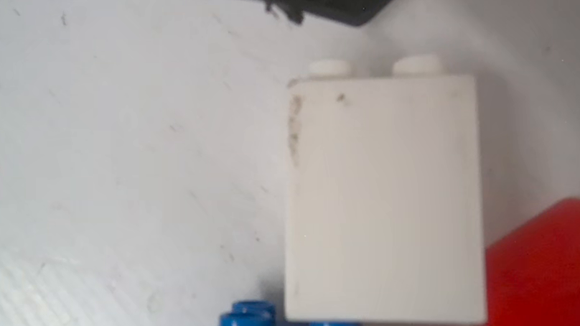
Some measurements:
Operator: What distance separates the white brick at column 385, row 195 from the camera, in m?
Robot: The depth is 0.086 meters.
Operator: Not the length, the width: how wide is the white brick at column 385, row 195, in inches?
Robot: I'd estimate 1.4 inches.
